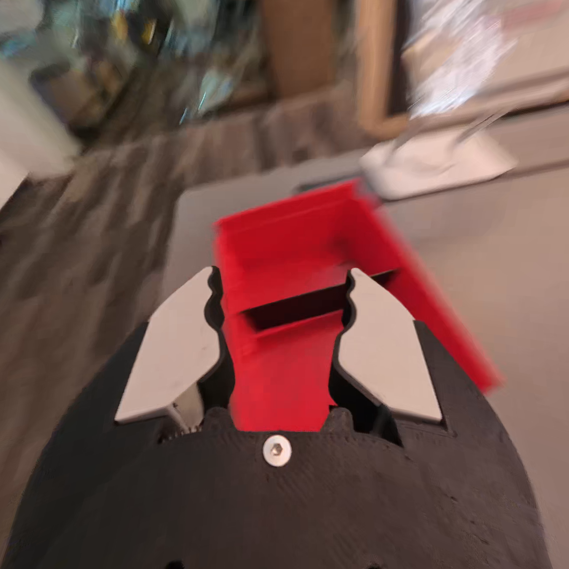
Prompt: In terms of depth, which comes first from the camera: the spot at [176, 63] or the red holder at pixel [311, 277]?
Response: The closer one is the red holder at pixel [311, 277].

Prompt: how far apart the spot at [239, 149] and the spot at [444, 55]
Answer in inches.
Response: roughly 80.2 inches

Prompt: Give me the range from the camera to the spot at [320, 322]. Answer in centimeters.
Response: Depth: 34.5 centimeters.

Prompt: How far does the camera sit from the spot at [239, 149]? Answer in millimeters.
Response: It's about 2049 millimeters away.

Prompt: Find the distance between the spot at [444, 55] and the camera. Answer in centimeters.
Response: 30.2 centimeters from the camera.

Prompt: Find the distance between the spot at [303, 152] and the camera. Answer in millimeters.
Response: Roughly 1852 millimeters from the viewpoint.

